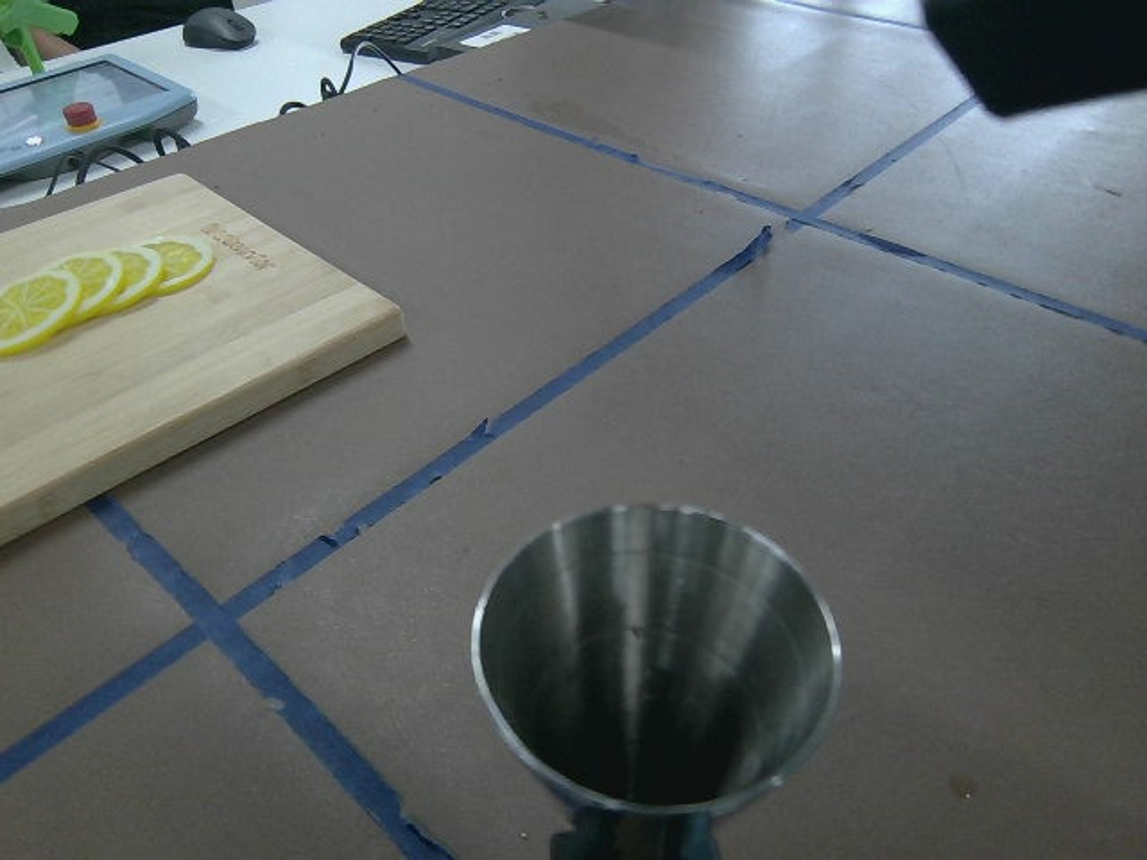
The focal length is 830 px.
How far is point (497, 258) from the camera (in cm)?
47.9
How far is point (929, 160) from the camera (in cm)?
56.5
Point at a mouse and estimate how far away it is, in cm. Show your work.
Pixel: (217, 27)
Edges: (183, 28), (255, 28)
Size in pixels = 255 - 183 = 72 px
True size ≈ 9.6 cm
Distance from the camera = focal length · true size / size in pixels = 830 · 9.6 / 72 = 110.7 cm
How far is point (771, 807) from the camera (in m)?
0.240
